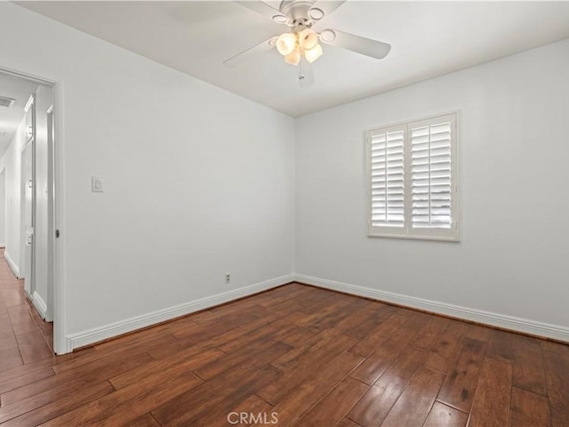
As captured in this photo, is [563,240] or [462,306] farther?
[462,306]

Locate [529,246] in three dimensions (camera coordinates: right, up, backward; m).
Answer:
(2.23, -0.30, -2.56)

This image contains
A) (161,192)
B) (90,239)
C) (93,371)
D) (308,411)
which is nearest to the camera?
(308,411)

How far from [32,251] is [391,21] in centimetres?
448

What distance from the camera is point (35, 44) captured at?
2.01 meters

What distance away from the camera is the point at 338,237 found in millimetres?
3901

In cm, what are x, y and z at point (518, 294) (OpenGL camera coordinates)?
(218, -75, -262)

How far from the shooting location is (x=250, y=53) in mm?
2049

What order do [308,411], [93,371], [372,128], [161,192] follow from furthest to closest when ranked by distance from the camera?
[372,128] → [161,192] → [93,371] → [308,411]

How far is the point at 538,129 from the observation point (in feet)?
8.23

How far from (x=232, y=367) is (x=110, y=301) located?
1291 millimetres

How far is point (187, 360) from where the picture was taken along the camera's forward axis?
6.75ft

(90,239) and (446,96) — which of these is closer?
(90,239)

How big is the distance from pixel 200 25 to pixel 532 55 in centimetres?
292

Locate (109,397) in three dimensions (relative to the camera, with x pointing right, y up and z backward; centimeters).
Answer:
(-105, -110, -162)

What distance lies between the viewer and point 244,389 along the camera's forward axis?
172cm

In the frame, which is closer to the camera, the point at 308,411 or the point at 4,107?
the point at 308,411

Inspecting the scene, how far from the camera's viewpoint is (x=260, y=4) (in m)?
1.54

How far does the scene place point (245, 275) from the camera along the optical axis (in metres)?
3.65

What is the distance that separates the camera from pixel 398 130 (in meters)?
3.29

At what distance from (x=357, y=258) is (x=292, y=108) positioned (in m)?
2.31

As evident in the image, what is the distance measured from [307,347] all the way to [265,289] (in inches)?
66.3

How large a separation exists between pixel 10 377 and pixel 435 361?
9.79 feet
